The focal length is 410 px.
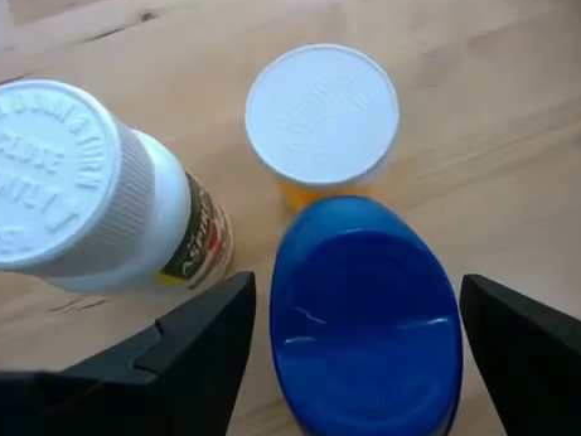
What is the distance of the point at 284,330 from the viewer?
9.3cm

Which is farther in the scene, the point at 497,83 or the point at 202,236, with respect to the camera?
the point at 497,83

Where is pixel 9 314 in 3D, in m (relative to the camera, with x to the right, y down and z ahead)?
(-0.120, 0.042, 0.186)

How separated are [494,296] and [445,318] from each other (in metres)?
0.012

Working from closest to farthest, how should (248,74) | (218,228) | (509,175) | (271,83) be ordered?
(271,83) < (218,228) < (509,175) < (248,74)

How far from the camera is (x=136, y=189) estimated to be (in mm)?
99

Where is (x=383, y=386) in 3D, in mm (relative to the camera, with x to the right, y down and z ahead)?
(20, 36, 85)

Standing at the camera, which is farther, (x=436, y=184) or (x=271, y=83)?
(x=436, y=184)

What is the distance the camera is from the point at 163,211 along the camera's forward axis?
0.110 meters

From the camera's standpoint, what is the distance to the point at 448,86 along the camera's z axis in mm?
193

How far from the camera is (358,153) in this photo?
4.53 inches

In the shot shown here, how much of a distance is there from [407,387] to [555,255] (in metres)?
0.127

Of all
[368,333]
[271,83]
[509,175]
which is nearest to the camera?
[368,333]

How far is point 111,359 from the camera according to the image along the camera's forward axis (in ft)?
0.210

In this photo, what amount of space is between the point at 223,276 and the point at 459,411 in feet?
0.372

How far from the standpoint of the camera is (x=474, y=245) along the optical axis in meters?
0.174

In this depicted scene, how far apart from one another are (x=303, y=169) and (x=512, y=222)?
114mm

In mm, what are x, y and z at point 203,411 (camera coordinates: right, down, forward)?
(-15, 34, 73)

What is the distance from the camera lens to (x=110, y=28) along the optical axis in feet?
0.709

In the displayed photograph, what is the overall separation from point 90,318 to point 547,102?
0.760 feet

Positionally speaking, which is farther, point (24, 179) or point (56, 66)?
point (56, 66)

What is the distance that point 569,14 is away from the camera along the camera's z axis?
195 millimetres

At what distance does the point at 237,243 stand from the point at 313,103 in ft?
0.273
